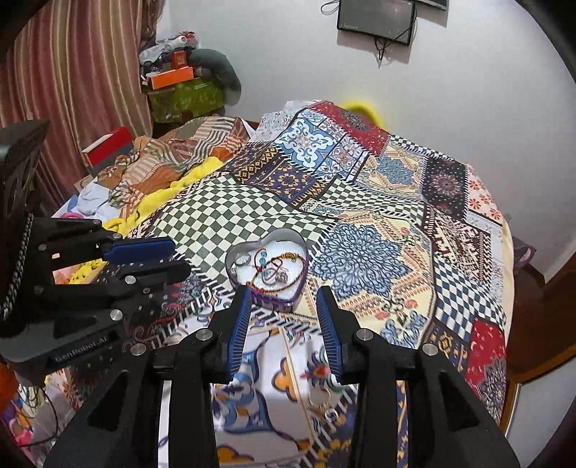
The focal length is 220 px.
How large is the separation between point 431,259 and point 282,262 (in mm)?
227

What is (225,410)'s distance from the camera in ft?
0.46

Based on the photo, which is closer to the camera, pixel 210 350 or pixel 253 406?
pixel 210 350

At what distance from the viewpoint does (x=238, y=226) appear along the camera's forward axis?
1.052ft

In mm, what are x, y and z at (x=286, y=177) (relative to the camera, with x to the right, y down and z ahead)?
(13, -125, 448)

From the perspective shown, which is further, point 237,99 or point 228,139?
point 237,99

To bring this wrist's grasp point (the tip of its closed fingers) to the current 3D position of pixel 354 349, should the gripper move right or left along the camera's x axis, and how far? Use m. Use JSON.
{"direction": "right", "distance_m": 0.026}

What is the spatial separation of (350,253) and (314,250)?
0.158 feet

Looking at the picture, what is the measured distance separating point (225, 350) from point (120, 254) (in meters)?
0.11

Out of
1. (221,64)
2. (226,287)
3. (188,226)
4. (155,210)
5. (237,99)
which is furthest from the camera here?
(237,99)

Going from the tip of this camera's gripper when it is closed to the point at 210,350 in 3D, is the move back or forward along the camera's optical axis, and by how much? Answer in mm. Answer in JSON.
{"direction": "back", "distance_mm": 58}

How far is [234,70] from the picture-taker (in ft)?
3.93

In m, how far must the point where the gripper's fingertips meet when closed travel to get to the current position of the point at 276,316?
0.12

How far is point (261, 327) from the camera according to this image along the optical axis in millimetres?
228

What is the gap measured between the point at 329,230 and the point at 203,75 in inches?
57.41

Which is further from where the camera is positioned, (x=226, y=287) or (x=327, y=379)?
(x=226, y=287)

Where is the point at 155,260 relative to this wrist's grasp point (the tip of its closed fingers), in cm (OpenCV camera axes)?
(-9.6, -1.9, 2.1)

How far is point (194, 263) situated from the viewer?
28.3cm

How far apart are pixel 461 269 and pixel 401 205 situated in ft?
0.55

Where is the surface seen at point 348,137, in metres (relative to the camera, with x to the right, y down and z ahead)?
(0.183, -0.269, 0.535)

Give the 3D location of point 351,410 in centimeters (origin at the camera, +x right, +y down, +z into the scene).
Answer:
(6.1, 14.9, 14.2)

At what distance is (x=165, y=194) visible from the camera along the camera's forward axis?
1.376 feet

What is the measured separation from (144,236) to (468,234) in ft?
2.27

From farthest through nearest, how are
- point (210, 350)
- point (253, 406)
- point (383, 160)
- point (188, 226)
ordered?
1. point (383, 160)
2. point (188, 226)
3. point (253, 406)
4. point (210, 350)

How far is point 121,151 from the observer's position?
0.82 metres

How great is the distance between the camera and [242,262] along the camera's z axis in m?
0.26

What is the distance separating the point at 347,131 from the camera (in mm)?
544
